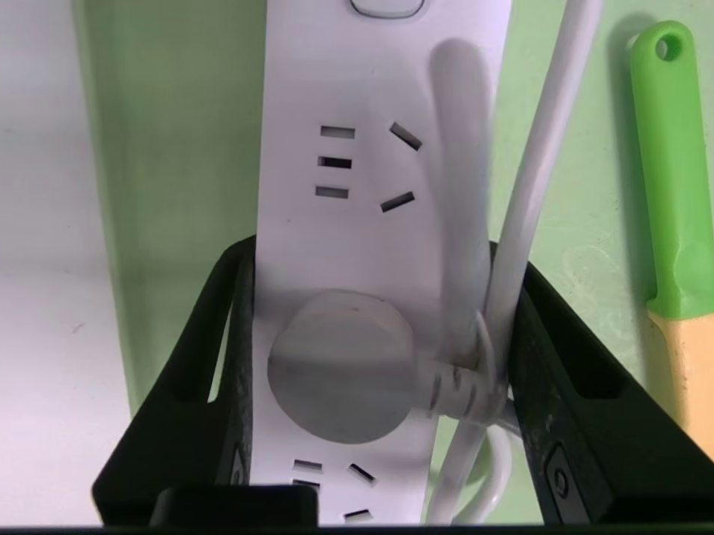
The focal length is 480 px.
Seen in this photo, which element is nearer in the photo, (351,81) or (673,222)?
(351,81)

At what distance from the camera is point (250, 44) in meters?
0.120

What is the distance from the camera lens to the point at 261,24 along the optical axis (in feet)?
0.392

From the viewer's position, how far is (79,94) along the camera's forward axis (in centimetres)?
12.4

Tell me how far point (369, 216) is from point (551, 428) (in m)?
0.055

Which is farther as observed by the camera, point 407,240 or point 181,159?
point 181,159

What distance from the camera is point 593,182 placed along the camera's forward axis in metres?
0.133

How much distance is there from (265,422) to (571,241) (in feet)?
0.323

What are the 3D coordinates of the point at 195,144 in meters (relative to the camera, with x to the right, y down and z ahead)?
(-0.043, -0.033, 0.127)

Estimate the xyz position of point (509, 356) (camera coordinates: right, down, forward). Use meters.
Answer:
(0.034, 0.020, 0.111)

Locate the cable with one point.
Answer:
[532,185]

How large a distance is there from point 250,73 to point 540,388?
101 mm

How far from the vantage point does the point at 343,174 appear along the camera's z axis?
0.106 m

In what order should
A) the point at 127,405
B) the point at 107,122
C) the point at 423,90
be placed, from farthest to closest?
the point at 127,405 > the point at 107,122 > the point at 423,90

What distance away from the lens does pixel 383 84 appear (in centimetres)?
10.1

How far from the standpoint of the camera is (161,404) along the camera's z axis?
0.079m

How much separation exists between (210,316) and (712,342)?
0.134m

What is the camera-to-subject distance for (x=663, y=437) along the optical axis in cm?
7.7
